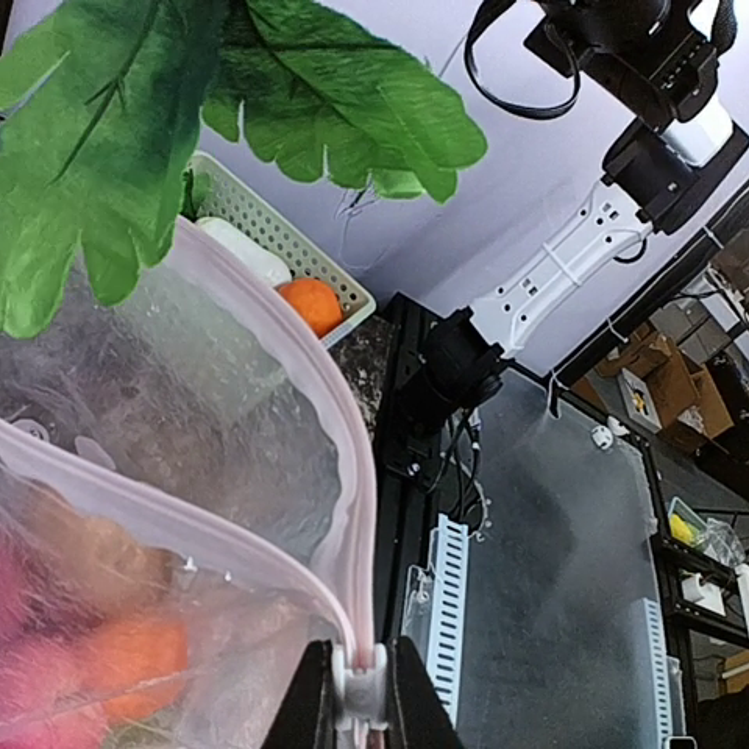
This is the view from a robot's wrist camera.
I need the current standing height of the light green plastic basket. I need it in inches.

2.8

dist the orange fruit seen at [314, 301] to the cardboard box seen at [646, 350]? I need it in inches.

118.4

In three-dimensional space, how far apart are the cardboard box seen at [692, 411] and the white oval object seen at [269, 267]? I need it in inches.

123.6

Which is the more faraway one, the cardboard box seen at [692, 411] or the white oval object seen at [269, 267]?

cardboard box

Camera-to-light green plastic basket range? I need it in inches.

23.4

